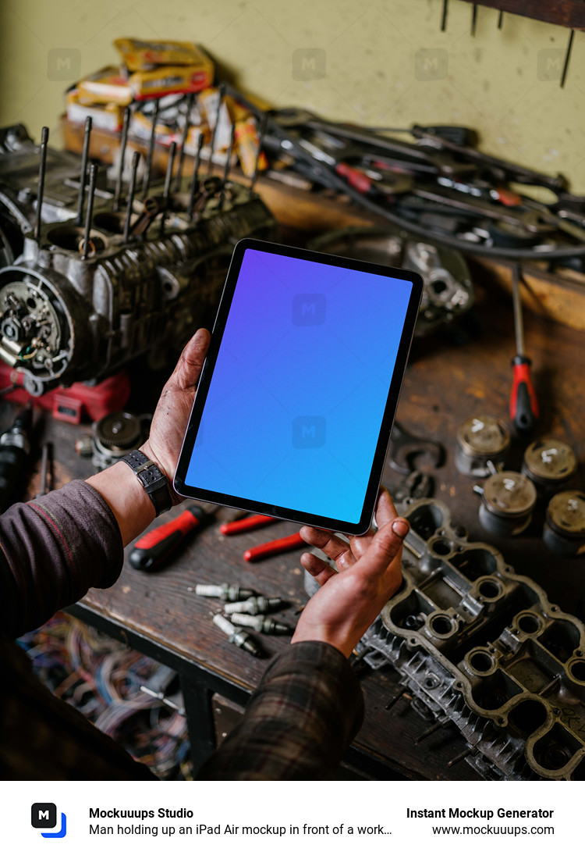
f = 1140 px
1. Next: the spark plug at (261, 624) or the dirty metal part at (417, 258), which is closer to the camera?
Between the dirty metal part at (417, 258) and the spark plug at (261, 624), the nearer to the camera turns out to be the spark plug.
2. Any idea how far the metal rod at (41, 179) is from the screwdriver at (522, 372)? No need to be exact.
In the real scene, the metal rod at (41, 179) and the screwdriver at (522, 372) are separated by 0.7 metres, point to point.
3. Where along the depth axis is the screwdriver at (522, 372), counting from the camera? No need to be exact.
From the viewpoint of this photo, the screwdriver at (522, 372) is 1.6 metres away.
